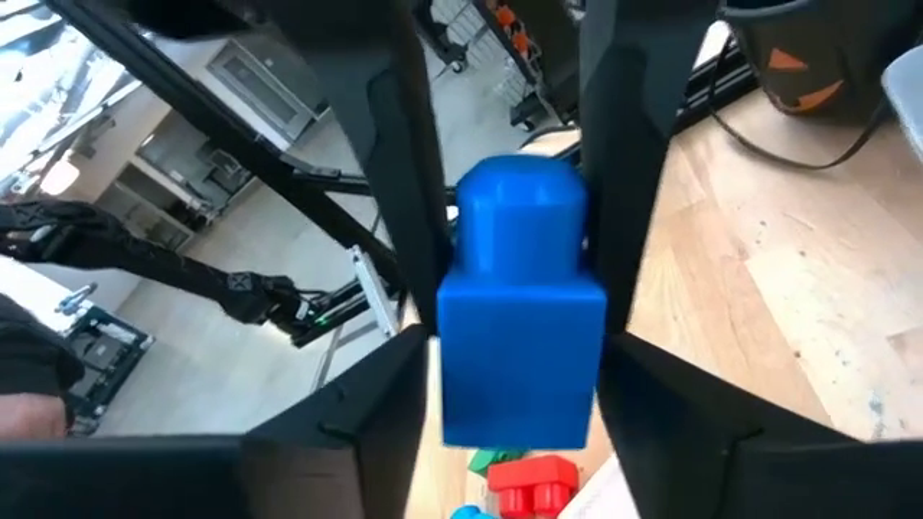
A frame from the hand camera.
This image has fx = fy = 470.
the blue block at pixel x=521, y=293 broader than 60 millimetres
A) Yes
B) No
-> B) No
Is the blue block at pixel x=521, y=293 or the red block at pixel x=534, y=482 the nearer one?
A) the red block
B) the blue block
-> B) the blue block
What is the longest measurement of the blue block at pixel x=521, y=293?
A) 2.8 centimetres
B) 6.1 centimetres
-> B) 6.1 centimetres
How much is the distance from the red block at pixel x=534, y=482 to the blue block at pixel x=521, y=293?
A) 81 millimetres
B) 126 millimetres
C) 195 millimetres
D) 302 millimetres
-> D) 302 millimetres
